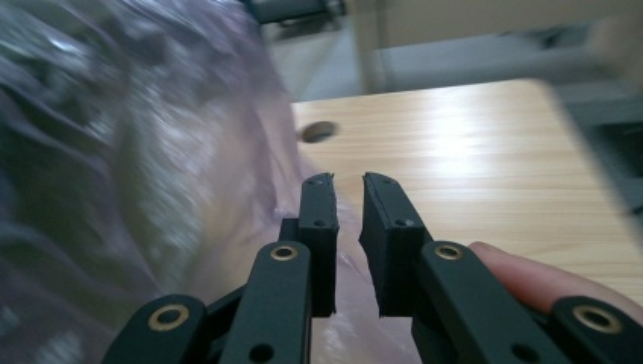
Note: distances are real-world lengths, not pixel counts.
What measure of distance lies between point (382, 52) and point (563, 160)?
1.346 metres

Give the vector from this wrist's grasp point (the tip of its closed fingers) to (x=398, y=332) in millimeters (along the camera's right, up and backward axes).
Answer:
(38, -84, -84)

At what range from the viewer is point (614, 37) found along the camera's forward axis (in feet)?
5.084

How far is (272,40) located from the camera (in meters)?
3.241

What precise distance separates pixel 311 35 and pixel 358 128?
2985 millimetres

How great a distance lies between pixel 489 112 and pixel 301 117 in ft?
0.741

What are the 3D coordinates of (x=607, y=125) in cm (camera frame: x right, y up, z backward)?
(112.5, 22.2, -128.3)

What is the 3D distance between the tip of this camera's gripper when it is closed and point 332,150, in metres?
0.254

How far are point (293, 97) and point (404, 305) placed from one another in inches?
81.97

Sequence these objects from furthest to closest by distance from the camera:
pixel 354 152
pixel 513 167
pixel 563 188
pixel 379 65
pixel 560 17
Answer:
pixel 379 65
pixel 560 17
pixel 354 152
pixel 513 167
pixel 563 188

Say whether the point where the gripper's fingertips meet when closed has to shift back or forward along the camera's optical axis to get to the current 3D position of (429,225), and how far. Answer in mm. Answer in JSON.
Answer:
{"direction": "forward", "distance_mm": 143}

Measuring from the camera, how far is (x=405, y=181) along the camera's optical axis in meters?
0.300

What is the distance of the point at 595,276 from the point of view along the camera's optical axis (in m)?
0.196

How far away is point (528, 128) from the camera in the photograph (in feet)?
1.043

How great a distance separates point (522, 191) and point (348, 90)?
1833mm

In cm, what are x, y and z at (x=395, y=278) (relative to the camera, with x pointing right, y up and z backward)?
(1.8, -2.3, -7.8)

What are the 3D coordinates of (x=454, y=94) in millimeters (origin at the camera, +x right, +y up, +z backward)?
(162, 105, -398)

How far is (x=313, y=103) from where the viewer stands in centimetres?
46.8

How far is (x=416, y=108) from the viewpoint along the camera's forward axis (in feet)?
1.294

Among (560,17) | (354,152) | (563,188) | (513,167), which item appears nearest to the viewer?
(563,188)

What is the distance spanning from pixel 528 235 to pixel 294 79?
7.359 feet

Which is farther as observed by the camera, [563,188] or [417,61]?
[417,61]

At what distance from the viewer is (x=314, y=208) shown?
0.278 ft

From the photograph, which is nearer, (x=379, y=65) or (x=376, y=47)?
(x=376, y=47)

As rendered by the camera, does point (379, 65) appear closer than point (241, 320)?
No

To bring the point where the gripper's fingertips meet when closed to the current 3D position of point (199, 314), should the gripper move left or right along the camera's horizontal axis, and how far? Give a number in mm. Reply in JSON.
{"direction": "left", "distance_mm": 30}

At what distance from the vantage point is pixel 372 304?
21.5cm
